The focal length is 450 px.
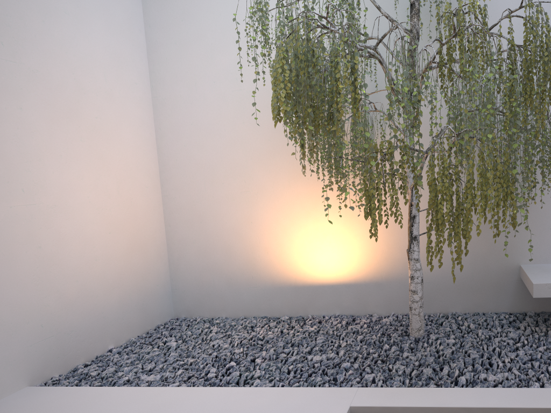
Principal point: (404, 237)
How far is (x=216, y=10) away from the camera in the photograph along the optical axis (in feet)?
12.7

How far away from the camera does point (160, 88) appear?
4.01 m

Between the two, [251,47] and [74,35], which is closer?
[251,47]

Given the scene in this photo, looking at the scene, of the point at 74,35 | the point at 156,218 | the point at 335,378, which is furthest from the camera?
the point at 156,218

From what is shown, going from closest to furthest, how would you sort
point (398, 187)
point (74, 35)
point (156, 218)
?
point (398, 187) → point (74, 35) → point (156, 218)

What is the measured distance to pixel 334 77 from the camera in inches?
91.3

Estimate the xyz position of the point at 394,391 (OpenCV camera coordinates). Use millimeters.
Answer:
(-29, 851, 2496)

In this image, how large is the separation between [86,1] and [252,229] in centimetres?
209

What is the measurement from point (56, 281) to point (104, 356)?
26.6 inches

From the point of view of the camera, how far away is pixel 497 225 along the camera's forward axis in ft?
8.01

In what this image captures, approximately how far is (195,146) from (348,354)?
2.39m

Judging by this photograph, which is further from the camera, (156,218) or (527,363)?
(156,218)

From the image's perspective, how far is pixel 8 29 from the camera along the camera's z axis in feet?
9.03

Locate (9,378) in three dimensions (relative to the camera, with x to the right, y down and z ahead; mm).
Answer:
(-2346, 849, 2720)

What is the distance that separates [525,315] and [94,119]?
3.74 m

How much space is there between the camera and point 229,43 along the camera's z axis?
3.88 m

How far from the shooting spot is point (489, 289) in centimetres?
389

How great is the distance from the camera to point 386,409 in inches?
92.0

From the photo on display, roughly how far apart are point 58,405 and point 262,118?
2.52 m

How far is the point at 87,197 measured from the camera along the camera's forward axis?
3315 mm

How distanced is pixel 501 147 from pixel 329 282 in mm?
2112

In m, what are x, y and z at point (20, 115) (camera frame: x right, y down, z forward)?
(-2.40, -0.75, 2.82)

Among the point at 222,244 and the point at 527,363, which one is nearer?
the point at 527,363
